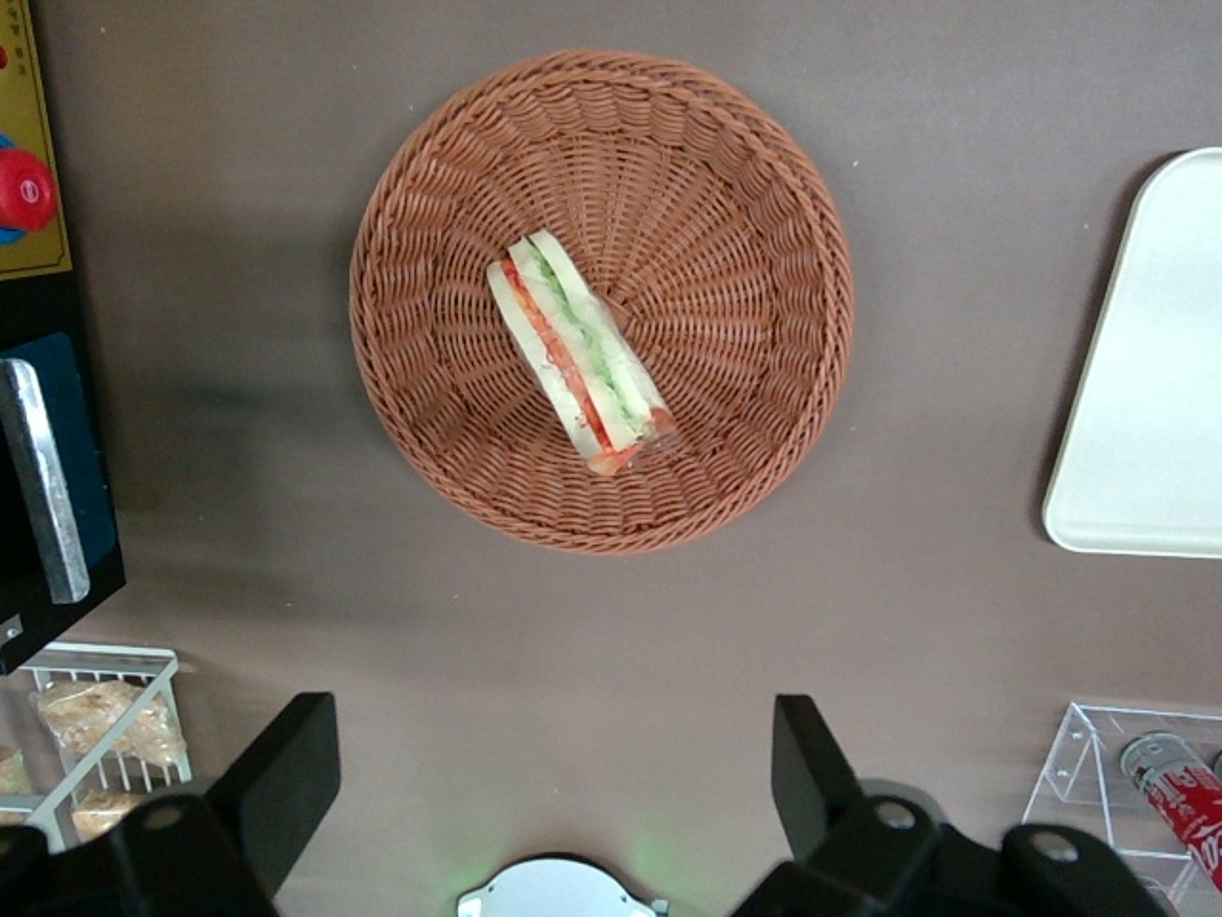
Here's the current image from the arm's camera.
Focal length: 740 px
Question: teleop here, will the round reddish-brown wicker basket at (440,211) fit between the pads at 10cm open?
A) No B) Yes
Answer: A)

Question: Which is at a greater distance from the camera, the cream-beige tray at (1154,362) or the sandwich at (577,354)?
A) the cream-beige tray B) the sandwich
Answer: A)

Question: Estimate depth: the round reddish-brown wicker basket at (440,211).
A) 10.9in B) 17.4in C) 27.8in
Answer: B)

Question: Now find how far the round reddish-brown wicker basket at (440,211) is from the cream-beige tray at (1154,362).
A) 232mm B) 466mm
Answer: B)

